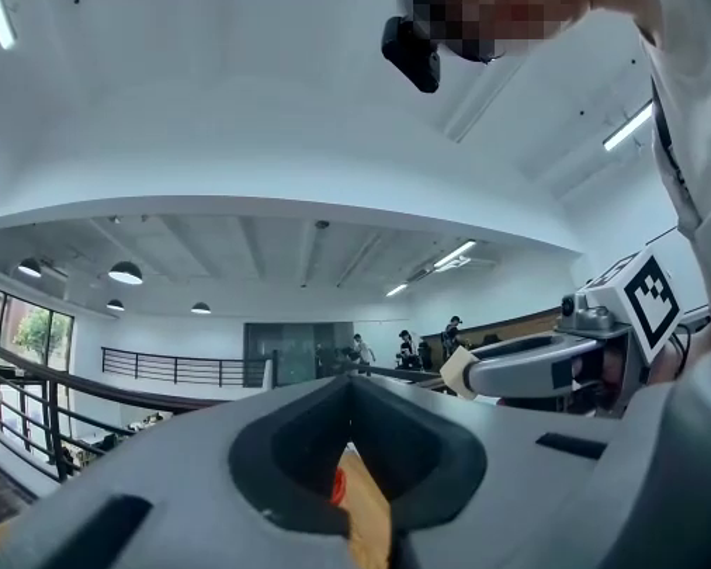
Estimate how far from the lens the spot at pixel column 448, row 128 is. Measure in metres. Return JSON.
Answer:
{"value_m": 2.03}
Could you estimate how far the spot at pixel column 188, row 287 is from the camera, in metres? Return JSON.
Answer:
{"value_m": 5.44}
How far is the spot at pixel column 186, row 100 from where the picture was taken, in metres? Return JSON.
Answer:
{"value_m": 1.26}
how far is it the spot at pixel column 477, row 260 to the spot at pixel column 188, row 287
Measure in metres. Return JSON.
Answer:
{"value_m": 7.95}
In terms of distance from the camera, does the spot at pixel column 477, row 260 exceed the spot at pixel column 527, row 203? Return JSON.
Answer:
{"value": true}
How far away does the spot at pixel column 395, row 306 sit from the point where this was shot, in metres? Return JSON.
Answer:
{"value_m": 7.23}
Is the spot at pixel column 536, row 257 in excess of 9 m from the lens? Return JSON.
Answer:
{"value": false}
